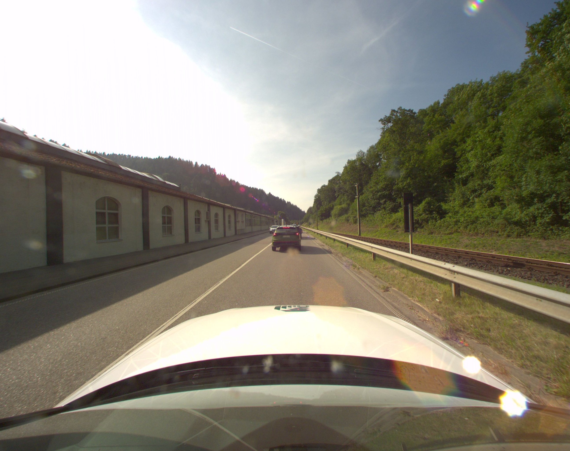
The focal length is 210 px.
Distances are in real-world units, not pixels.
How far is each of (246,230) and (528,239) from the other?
117ft

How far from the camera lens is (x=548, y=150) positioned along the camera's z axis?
14.9m

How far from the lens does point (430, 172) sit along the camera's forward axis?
34.1 metres

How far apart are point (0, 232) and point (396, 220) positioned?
35386 millimetres

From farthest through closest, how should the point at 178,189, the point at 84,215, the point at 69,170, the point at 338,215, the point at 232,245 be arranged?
1. the point at 338,215
2. the point at 178,189
3. the point at 232,245
4. the point at 84,215
5. the point at 69,170

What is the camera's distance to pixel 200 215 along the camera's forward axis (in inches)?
836

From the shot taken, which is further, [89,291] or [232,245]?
[232,245]

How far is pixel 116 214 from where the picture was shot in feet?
37.3

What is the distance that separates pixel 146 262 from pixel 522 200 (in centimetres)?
2383

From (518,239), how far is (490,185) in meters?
12.7

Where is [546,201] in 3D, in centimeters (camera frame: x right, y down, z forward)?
(1616, -141, 1338)

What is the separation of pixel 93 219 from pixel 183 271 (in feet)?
20.6

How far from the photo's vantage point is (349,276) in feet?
21.0

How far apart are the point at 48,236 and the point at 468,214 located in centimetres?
3191

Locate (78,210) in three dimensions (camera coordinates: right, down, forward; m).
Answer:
(-9.08, -0.58, 9.20)

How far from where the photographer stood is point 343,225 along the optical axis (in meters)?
58.6

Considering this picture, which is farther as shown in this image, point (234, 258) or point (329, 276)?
point (234, 258)

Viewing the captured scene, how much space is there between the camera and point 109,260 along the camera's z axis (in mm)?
9262

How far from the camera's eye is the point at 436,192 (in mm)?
35752

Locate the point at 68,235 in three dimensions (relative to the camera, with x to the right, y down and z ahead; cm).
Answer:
(-905, 46, 876)

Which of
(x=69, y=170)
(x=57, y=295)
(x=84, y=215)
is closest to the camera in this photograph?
(x=57, y=295)

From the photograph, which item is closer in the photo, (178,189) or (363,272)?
(363,272)

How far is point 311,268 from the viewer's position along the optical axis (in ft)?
24.8
